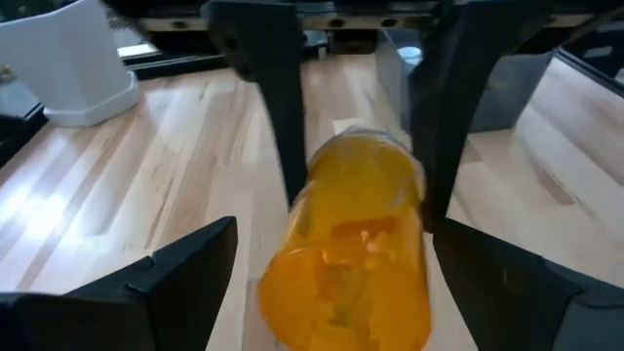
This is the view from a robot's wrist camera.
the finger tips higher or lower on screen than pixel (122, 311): higher
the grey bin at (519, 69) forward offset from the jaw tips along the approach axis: 20.1 cm
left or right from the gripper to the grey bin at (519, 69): right
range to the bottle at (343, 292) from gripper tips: 3.7 cm
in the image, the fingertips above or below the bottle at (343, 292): above
